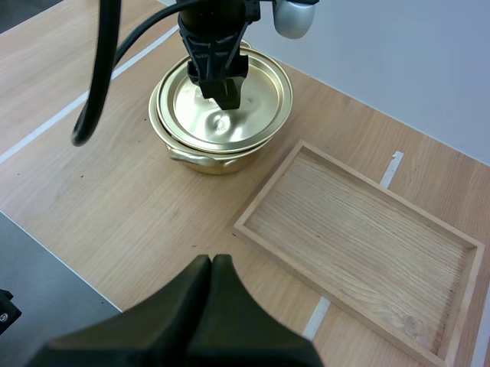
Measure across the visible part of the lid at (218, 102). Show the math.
Physical size ≈ 16.8 cm
Edge pixels: (158, 114), (292, 89)
Size in pixels = √((292 − 158)² + (114 − 89)²) = 136 px
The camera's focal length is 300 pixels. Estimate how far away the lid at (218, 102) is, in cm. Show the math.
Distance = focal length × physical size / size in pixels = 300 × 16.8 / 136 = 37.1 cm
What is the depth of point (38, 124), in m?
0.424
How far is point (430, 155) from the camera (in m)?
0.444
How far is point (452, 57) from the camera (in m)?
0.367
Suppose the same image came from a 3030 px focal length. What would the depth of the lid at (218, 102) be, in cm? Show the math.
Distance = focal length × physical size / size in pixels = 3030 × 16.8 / 136 = 374.3 cm
